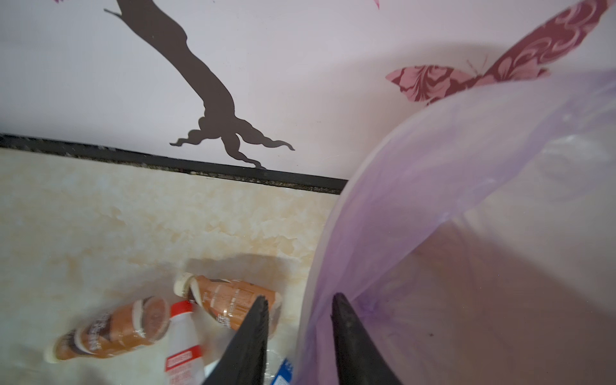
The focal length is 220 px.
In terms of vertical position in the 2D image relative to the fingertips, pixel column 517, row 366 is further down.
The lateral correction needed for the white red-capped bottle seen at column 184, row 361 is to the left.
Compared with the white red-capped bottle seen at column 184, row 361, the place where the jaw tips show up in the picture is higher.
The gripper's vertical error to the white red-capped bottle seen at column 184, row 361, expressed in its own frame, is 23 cm down.
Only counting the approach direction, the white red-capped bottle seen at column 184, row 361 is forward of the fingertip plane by 9 cm.
